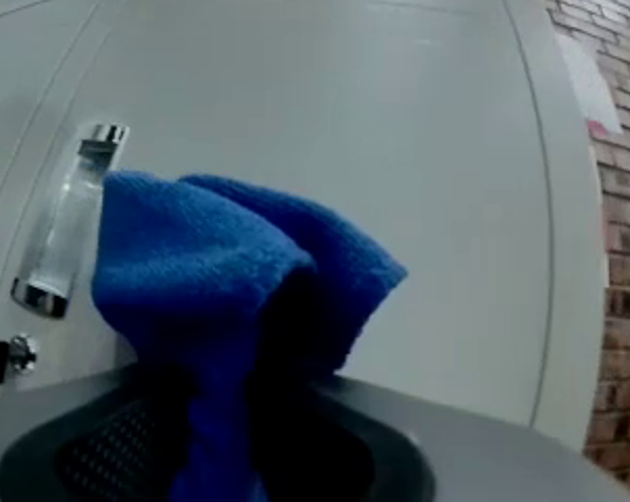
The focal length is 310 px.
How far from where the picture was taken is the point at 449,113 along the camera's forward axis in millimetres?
140

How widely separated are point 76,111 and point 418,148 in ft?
0.621

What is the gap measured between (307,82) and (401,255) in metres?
0.092

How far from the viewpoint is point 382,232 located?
0.420 ft

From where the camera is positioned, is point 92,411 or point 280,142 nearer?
point 92,411

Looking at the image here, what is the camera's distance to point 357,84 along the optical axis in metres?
0.143

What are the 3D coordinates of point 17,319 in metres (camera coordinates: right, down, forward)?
(-0.144, 0.042, 0.114)

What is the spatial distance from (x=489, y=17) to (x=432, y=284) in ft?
0.528

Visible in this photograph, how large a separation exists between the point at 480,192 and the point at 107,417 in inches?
5.91

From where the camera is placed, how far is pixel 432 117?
5.49 inches

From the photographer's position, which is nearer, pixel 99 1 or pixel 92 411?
pixel 92 411

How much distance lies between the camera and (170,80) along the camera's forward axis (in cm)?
14.3

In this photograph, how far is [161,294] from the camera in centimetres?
7.9

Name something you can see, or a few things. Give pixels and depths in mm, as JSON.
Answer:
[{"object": "bunched blue cloth", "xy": [234, 294], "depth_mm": 78}]

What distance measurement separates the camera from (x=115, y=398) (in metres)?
0.064

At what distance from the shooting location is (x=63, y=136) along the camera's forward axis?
135 millimetres

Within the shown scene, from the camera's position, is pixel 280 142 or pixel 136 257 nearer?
pixel 136 257

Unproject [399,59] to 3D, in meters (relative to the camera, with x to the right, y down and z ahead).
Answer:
(0.048, -0.095, 0.147)
